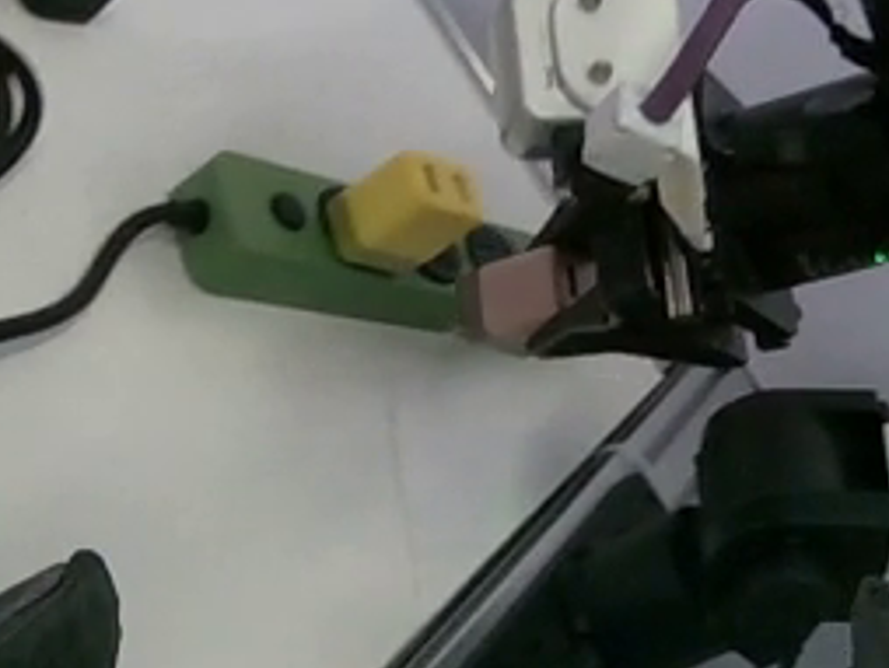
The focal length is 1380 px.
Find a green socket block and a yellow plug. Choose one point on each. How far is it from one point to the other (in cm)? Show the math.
Green socket block: at (264, 246), depth ≈ 49.7 cm
Yellow plug: at (411, 211), depth ≈ 50.5 cm
Gap across the image ≈ 5.4 cm
Depth gap = 50.5 - 49.7 = 0.8 cm
Straight-line distance = √(gap across the image² + depth gap²) = √(5.4² + 0.8²) = 5.5 cm
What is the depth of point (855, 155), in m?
0.392
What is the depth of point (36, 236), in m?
0.454
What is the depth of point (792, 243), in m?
0.407
